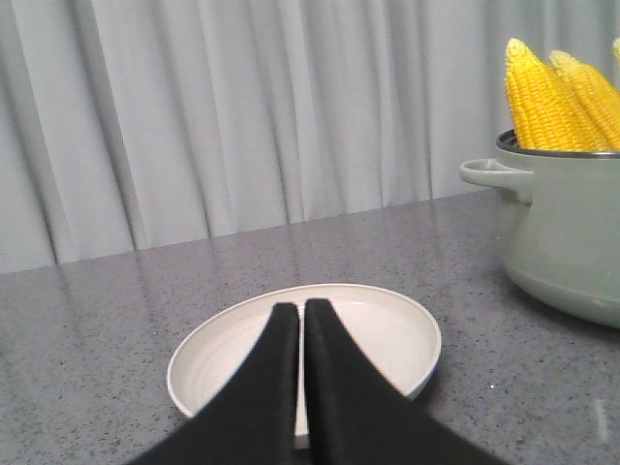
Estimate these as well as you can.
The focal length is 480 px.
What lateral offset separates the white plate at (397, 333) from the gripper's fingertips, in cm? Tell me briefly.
8.0 centimetres to the right, more or less.

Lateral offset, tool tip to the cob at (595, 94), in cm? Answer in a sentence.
That's 28.0 centimetres to the right.

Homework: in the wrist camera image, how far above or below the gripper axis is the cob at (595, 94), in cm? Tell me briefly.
Target offset 1.0 centimetres up.

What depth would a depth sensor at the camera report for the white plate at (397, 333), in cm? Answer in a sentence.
The depth is 37.5 centimetres.

